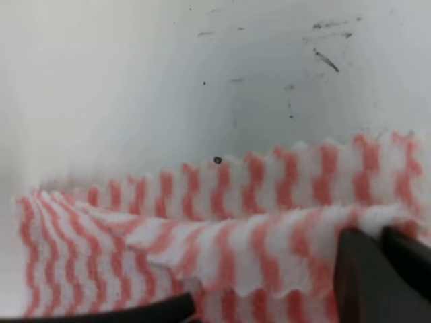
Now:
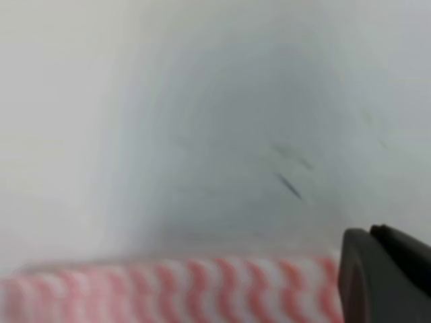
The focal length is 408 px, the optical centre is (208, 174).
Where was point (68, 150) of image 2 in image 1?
[62, 67]
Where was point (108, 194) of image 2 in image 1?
[108, 106]
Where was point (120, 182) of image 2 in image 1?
[121, 91]
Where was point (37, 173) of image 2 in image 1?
[32, 97]
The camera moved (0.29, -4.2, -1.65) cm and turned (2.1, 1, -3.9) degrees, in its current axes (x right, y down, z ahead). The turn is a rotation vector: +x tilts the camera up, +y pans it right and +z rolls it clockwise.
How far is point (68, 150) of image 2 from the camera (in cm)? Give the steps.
Match in image 1: (62, 67)
Lens distortion: small
Corrected for the turn = (62, 67) rotated by (-2.1, -1, 3.9) degrees = (62, 72)
Parallax in y = 72 − 150 = -78 px
Pixels from centre = 72 − 174 = -102 px
Depth = (focal length × move down − pixels from centre × move ahead) / parallax = (408 × (-4.2) − (-102) × (-1.65)) / (-78) = (-1713.6 − 168.3) / (-78) = -1881.9 / (-78) = 24.1 cm
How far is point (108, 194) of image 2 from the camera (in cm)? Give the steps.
Match in image 1: (108, 106)
Lens distortion: small
Corrected for the turn = (108, 106) rotated by (-2.1, -1, 3.9) degrees = (105, 114)
Parallax in y = 114 − 194 = -80 px
Pixels from centre = 114 − 174 = -60 px
Depth = (focal length × move down − pixels from centre × move ahead) / parallax = (408 × (-4.2) − (-60) × (-1.65)) / (-80) = (-1713.6 − 99) / (-80) = -1812.6 / (-80) = 22.7 cm
